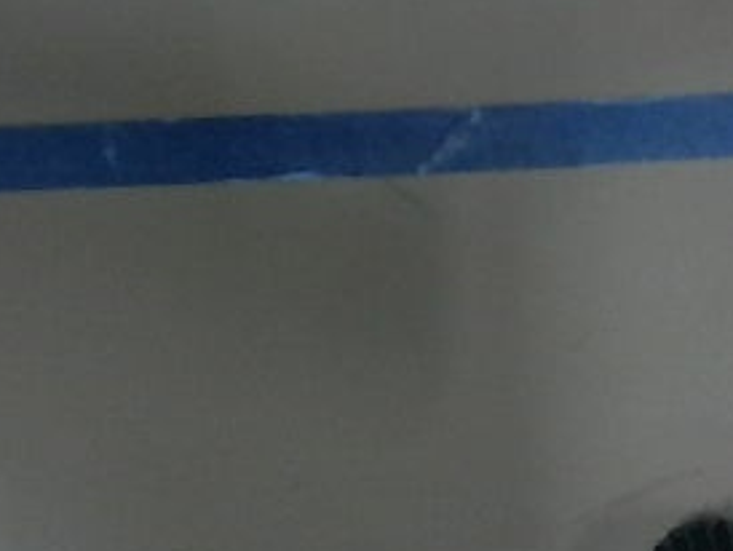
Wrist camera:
How much distance separates the camera from the point at 346,276 (inches)? No need to be exact. Just the number. -> 7
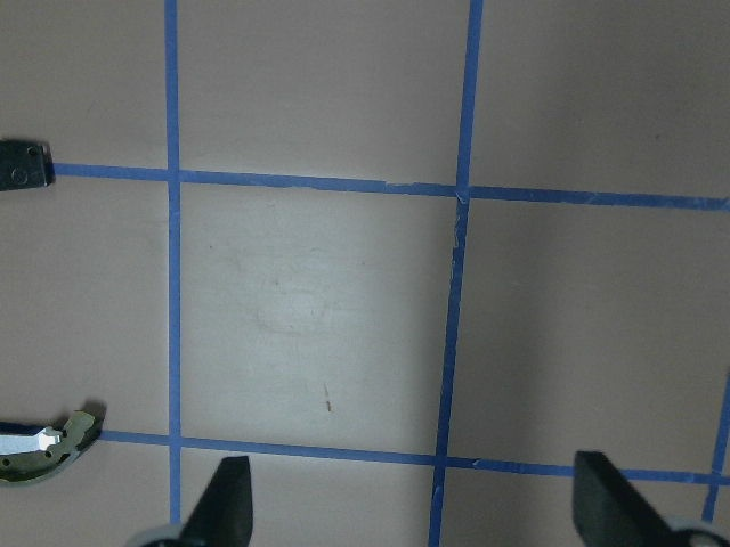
How much distance separates the camera from the point at 243,407 (inches)? No need to be exact. Just the number. -> 19
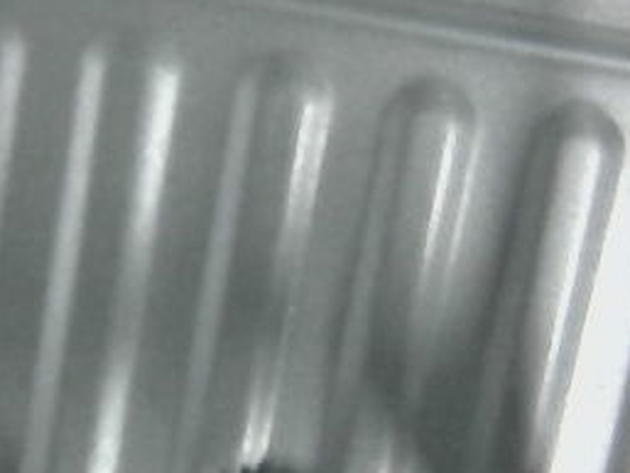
How much distance separates the camera from the point at 535,449 (inches)? No need to be exact. Just the number. -> 6
